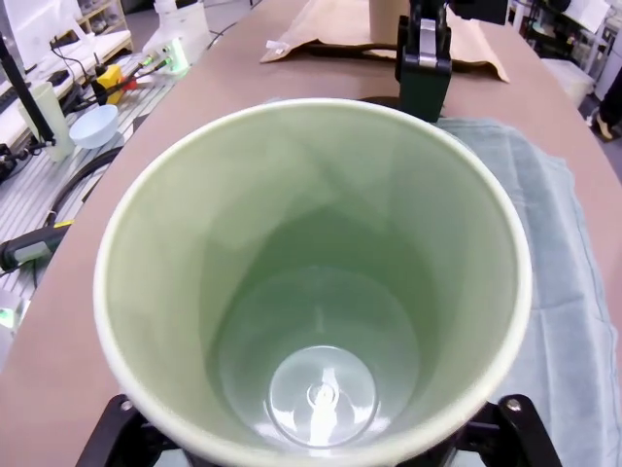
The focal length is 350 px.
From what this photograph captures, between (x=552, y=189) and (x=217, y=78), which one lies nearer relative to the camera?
(x=552, y=189)

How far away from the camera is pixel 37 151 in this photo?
0.557 meters

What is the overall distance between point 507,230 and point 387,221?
5.3 centimetres

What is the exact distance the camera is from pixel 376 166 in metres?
0.119

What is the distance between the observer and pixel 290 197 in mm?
131

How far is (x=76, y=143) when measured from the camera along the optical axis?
568 millimetres

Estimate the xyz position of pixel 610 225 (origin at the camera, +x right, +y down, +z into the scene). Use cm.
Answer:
(29.4, -1.7, 26.2)

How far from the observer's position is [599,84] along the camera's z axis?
2067mm

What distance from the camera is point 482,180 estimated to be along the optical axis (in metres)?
0.091

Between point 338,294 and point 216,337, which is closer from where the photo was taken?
point 216,337

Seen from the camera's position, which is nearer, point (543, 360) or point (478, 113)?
point (543, 360)

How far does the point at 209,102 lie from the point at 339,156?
0.343 m

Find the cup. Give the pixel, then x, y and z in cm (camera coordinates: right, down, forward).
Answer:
(311, 292), at (-0.2, 2.3, 15.9)

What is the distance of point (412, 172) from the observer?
11.2 cm

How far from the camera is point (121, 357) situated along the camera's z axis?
66 mm

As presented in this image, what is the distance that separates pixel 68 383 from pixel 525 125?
52.4cm

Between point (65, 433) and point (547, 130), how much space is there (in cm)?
56.2

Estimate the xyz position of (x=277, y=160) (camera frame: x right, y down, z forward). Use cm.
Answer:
(-1.3, -2.9, 12.2)
